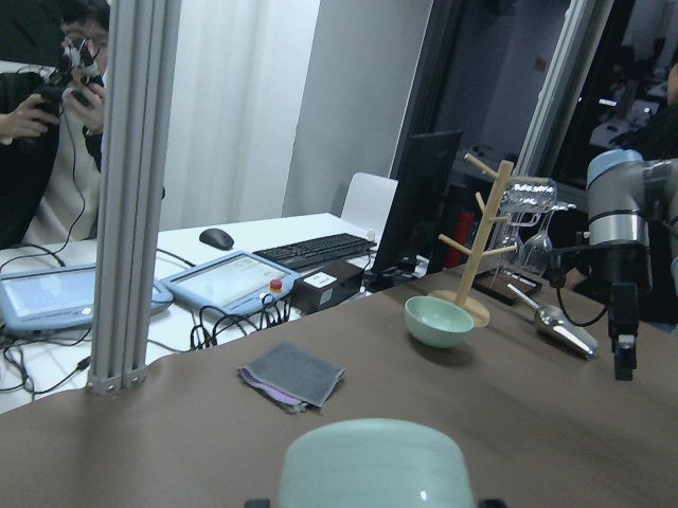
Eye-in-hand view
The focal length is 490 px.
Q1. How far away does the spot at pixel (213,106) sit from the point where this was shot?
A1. 262cm

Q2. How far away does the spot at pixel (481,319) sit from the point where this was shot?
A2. 109cm

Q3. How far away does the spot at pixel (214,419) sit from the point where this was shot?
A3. 63cm

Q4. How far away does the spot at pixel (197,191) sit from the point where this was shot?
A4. 281cm

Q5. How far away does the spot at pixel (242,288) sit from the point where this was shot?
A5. 116cm

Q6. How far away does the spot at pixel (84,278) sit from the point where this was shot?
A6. 105cm

